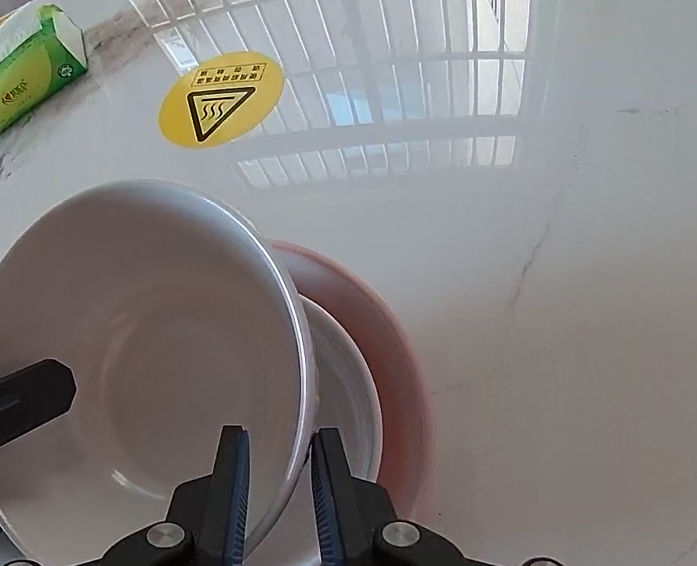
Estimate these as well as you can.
Compute the norm of the vector from pixel (136, 255) to pixel (606, 15). Report lengths in centimetres.
38.4
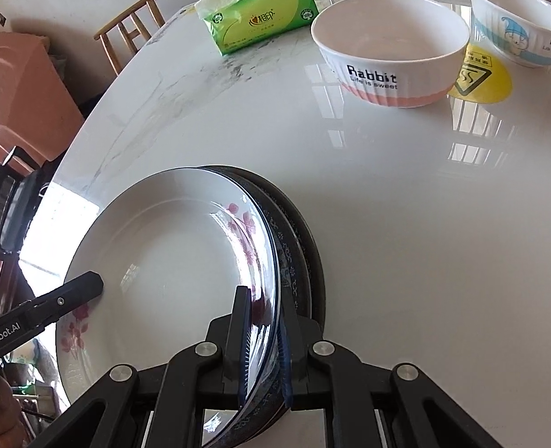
Compute the norm of the vector from pixel (94, 183) to pixel (474, 262). Report lengths in centimetres.
40.4
